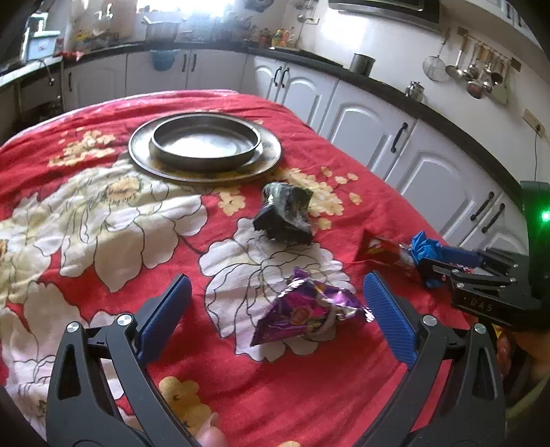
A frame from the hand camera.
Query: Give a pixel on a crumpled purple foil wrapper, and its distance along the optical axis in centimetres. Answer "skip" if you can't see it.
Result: (x=309, y=311), 10.9 cm
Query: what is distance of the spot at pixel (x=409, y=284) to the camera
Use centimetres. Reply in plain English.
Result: From where the picture was taken, the spot at pixel (x=409, y=284) is about 17.3 cm away.
